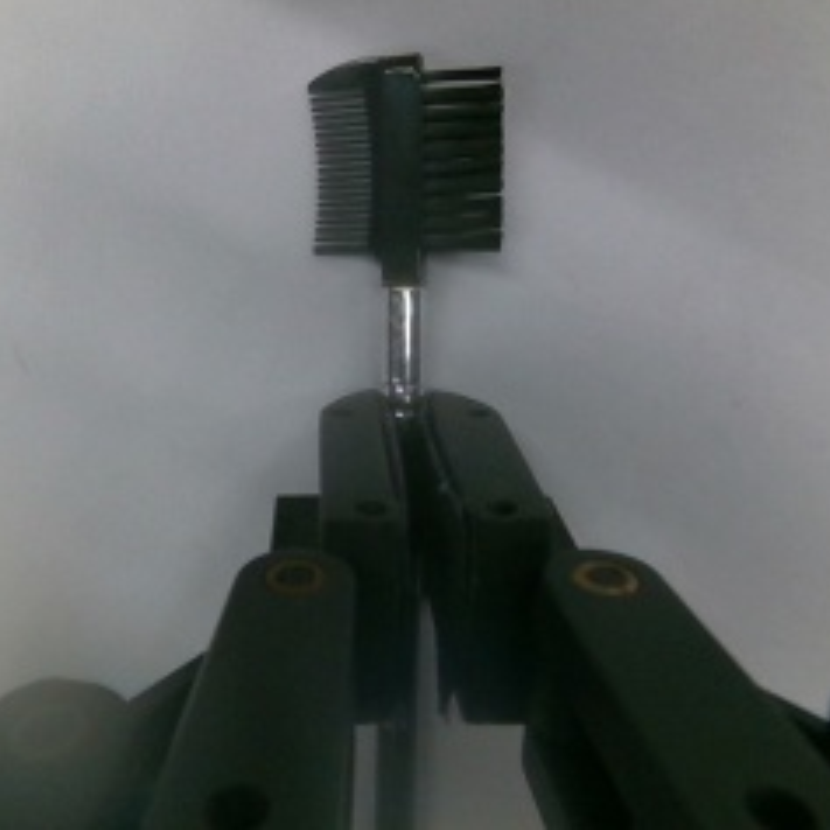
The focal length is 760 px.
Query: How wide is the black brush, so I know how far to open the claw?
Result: 2.4 cm or so.
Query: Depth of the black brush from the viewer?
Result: Close to 8.7 cm.
